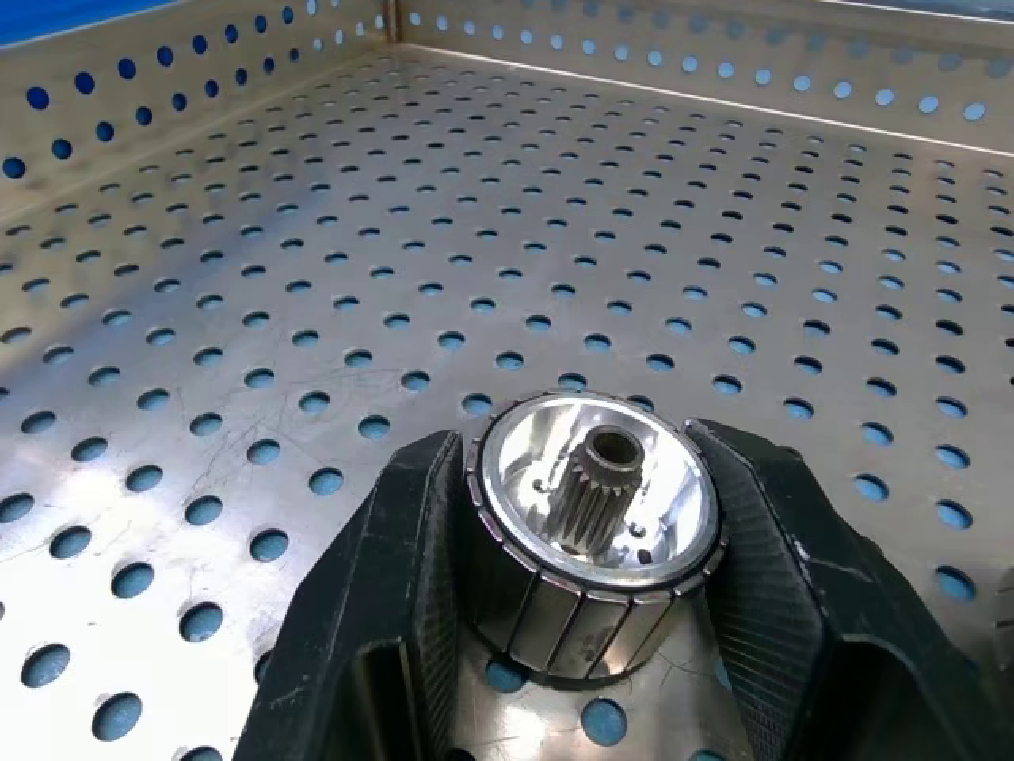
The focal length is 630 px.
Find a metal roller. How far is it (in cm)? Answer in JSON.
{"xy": [593, 531], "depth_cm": 8.1}
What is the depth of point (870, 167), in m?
0.231
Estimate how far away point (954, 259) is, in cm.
18.4
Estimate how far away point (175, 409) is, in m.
0.130
